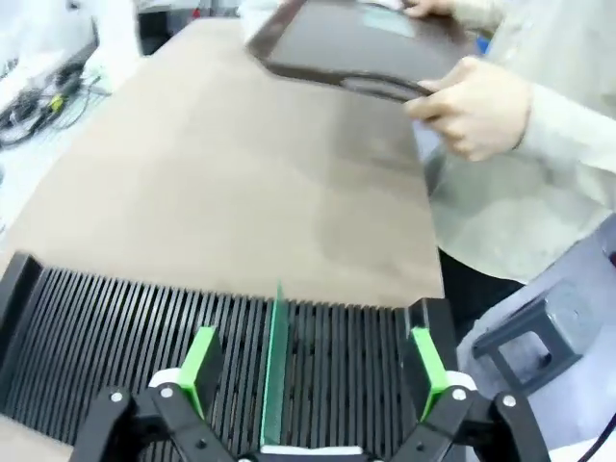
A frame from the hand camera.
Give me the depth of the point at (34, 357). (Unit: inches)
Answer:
10.0
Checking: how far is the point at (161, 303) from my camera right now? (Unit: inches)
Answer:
12.3
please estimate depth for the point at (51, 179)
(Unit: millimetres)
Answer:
431
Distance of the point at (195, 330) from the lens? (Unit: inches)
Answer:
11.9
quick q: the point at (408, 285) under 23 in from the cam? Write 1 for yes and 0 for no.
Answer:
1
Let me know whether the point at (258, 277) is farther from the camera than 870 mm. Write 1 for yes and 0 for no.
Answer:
0
